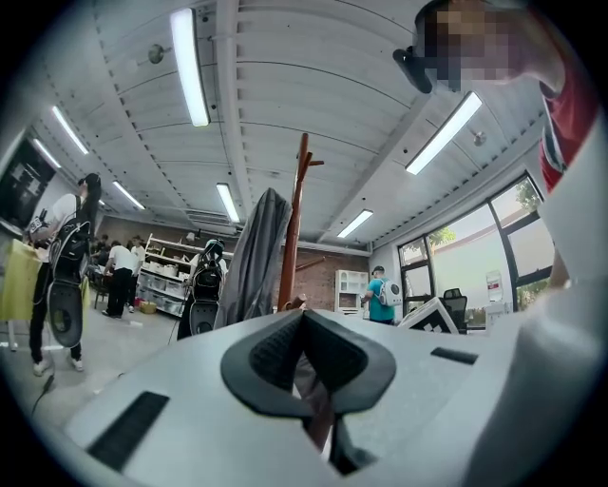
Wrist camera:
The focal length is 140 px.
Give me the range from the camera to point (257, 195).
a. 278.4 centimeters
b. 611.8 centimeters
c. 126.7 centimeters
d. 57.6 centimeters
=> a
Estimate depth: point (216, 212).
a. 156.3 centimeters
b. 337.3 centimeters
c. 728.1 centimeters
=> b
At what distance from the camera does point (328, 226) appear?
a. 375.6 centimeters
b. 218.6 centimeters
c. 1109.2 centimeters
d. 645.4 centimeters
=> a
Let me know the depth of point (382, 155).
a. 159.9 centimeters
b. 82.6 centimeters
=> a
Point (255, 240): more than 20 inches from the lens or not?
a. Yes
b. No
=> b
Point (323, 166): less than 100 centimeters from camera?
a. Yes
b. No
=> b
